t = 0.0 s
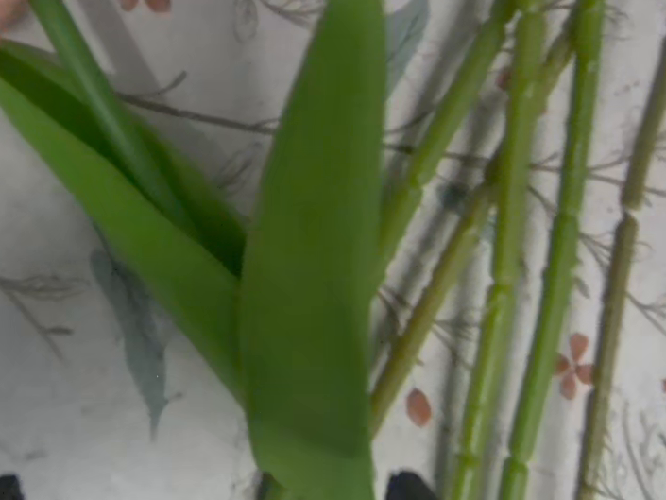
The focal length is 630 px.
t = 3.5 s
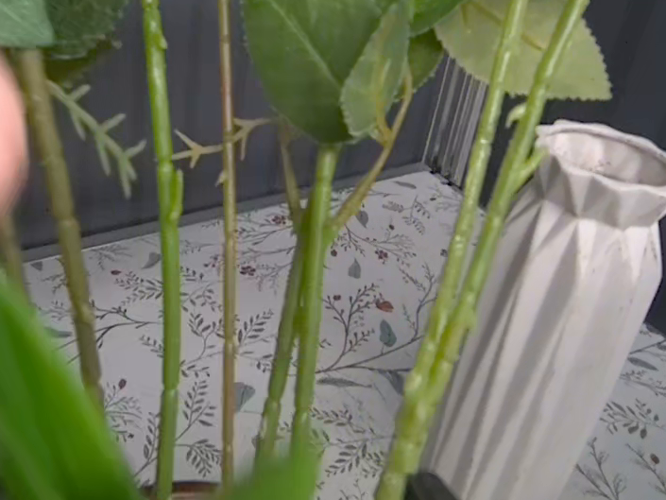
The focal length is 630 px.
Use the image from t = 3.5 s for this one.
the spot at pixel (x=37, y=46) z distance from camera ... 110 mm
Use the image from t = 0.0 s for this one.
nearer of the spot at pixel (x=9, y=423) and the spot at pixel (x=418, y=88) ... The spot at pixel (x=9, y=423)
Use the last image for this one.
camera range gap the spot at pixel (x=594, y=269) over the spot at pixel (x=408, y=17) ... 193 mm
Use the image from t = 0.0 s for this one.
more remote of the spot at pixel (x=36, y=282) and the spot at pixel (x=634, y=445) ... The spot at pixel (x=634, y=445)
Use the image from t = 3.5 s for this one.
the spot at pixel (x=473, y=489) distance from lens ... 430 mm
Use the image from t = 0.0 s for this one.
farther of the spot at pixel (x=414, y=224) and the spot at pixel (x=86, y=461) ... The spot at pixel (x=414, y=224)
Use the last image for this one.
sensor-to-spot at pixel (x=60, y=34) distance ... 116 mm
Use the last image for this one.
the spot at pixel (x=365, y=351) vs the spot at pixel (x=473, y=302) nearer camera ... The spot at pixel (x=473, y=302)
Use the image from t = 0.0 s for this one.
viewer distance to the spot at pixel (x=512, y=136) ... 134 mm
